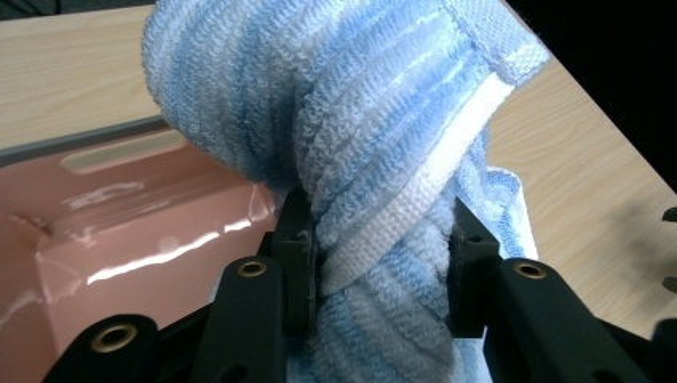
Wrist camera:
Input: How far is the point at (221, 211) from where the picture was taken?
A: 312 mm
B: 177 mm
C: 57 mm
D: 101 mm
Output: A
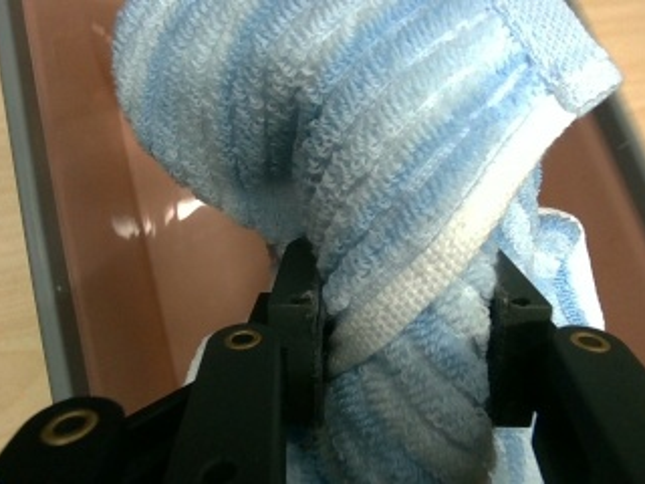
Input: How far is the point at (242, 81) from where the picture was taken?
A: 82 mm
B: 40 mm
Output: A
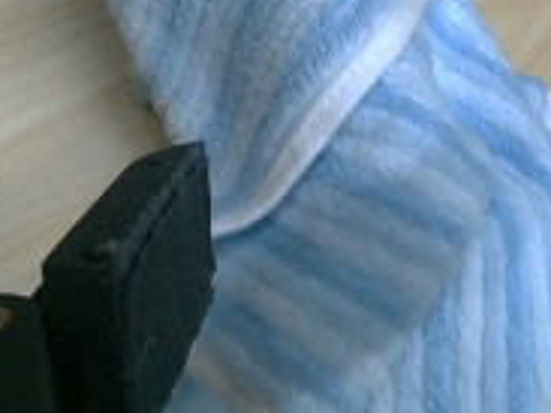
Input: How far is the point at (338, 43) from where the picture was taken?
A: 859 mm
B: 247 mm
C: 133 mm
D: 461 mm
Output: C
